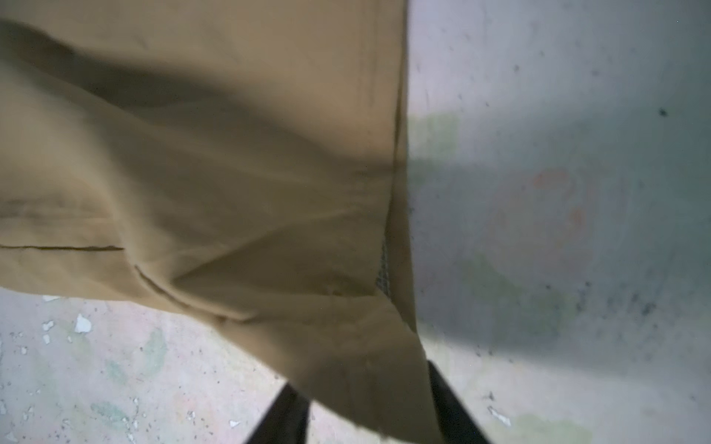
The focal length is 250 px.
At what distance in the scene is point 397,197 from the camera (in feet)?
0.38

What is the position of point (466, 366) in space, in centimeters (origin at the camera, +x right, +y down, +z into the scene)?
(5.0, 6.0, 11.8)

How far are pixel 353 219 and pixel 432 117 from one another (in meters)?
0.06

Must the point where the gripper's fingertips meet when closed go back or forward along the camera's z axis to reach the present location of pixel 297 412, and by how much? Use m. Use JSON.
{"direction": "back", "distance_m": 0.021}

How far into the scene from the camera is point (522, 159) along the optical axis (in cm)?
10.5

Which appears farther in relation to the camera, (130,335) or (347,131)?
(130,335)

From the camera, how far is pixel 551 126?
0.10 m

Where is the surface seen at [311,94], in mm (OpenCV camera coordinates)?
(-22, -57, 113)

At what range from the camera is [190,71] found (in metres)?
0.12

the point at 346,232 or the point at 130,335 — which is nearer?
the point at 346,232

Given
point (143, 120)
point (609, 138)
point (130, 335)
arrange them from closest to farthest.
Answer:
point (609, 138), point (143, 120), point (130, 335)

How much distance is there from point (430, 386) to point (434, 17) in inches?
5.32

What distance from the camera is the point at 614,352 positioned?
0.10 meters

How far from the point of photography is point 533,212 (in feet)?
0.35

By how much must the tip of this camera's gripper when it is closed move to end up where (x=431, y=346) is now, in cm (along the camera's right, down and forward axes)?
(3.5, 0.2, 2.6)

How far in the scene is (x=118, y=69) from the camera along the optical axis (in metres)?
0.13

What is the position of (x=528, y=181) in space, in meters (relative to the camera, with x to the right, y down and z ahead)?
(0.071, -0.019, 0.105)

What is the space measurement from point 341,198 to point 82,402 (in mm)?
247

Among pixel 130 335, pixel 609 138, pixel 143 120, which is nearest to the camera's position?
pixel 609 138

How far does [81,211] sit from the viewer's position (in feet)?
0.48

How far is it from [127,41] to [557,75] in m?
0.20

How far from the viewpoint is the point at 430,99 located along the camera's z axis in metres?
0.11

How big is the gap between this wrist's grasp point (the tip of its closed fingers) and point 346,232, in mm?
54

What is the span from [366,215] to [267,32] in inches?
3.53

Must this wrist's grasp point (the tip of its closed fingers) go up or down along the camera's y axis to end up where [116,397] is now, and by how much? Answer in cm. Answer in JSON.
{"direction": "down", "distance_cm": 6.0}

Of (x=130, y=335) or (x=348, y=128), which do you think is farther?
(x=130, y=335)

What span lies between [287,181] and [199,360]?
12.4cm
